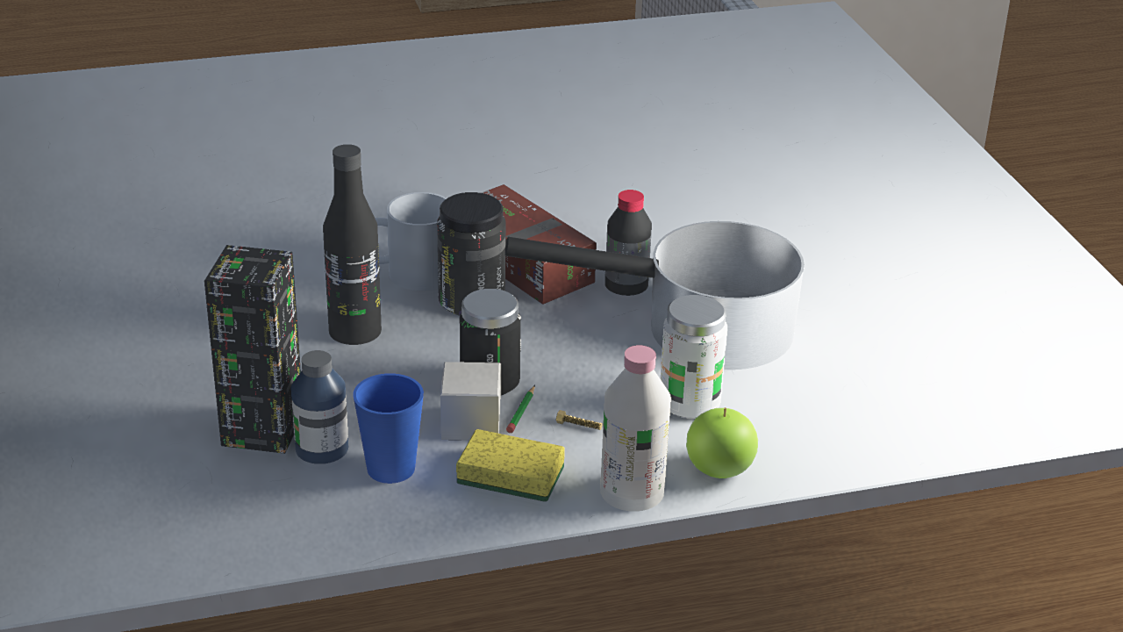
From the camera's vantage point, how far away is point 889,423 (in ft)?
6.186

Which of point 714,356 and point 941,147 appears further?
point 941,147

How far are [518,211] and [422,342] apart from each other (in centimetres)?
23.7

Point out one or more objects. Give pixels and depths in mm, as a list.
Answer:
- box [253,346]: 1746 mm
- bottle [319,410]: 1766 mm

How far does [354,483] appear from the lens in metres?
1.778

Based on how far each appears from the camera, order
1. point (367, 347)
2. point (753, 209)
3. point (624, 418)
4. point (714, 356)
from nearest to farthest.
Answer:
point (624, 418) → point (714, 356) → point (367, 347) → point (753, 209)

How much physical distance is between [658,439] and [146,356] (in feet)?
2.010

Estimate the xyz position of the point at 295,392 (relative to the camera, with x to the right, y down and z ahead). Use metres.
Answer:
(-0.268, 0.077, 1.769)

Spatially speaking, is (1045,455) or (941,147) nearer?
(1045,455)

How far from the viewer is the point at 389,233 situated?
206.7cm

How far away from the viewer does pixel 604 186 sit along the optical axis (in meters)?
2.310

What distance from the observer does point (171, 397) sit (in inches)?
74.57

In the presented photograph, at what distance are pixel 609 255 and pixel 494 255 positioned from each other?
13.5 centimetres

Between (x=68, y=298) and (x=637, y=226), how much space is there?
26.32 inches

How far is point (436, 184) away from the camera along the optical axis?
7.557ft

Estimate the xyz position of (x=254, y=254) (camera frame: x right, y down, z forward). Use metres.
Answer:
(-0.306, -0.062, 1.755)

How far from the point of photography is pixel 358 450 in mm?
1823

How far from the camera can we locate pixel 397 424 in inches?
68.12
